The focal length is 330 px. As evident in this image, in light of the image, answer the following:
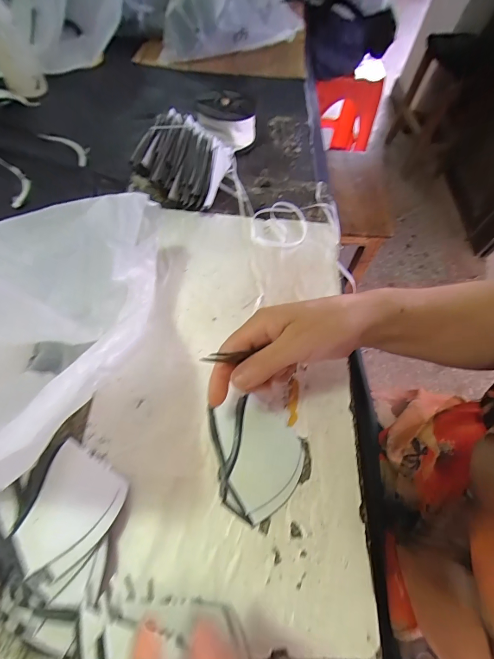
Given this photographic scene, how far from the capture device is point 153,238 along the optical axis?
14.27 inches

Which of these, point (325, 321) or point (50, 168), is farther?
point (50, 168)

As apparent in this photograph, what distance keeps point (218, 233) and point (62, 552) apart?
35.9cm

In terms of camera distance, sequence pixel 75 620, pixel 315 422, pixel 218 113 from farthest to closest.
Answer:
pixel 218 113, pixel 315 422, pixel 75 620

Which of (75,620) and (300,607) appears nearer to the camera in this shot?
(75,620)

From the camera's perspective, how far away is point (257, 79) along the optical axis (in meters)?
0.71

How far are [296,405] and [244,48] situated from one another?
823 millimetres

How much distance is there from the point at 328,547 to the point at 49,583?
0.675 ft

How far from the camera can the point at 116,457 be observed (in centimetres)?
28.9

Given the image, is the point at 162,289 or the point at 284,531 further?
the point at 162,289

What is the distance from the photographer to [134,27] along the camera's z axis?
2.270 ft

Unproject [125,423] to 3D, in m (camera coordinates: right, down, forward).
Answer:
(-0.113, 0.087, 0.303)

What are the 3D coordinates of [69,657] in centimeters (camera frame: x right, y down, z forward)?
(-12.2, 22.4, 22.3)

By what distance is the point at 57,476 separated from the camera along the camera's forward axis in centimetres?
26.3

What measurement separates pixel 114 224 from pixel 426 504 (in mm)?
402

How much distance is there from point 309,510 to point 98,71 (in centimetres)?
86.5

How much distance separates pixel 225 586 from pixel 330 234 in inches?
15.84

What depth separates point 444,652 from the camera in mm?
289

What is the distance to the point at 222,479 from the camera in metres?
0.28

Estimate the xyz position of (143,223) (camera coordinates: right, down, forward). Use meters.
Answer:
(-0.110, -0.113, 0.348)

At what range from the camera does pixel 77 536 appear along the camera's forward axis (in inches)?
9.22

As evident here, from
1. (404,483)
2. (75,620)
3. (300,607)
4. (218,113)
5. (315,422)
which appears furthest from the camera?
(218,113)

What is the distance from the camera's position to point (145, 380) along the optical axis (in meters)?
0.32
